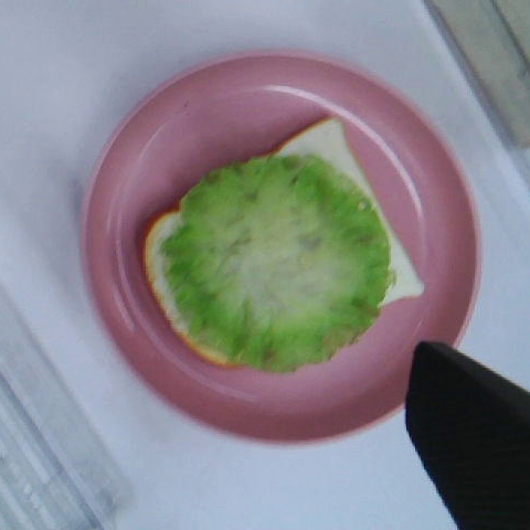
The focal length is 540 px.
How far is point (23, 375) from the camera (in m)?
0.299
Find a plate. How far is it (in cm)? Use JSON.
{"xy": [226, 110], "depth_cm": 29.6}
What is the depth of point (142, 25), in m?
0.301
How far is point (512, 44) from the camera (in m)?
0.273
